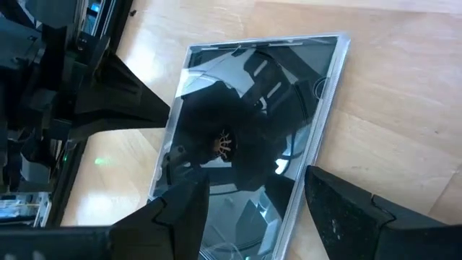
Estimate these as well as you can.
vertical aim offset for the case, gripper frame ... up by 3cm
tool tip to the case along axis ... 4cm
